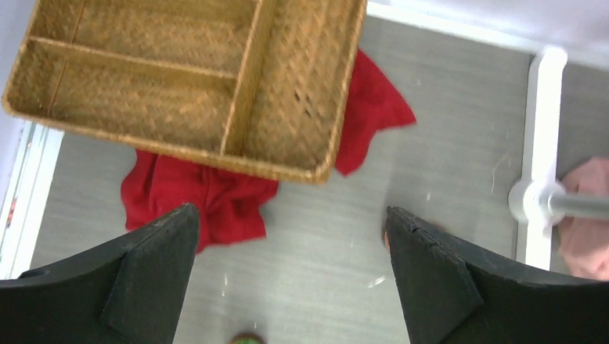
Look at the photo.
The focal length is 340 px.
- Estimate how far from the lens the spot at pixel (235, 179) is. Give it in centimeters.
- 37.9 cm
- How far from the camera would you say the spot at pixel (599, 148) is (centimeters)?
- 43.1 cm
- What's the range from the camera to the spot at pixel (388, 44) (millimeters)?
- 428 mm
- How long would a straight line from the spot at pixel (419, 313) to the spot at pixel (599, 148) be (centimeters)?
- 47.1 cm
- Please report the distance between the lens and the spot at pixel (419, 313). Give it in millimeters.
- 108 mm
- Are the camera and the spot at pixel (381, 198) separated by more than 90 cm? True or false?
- false
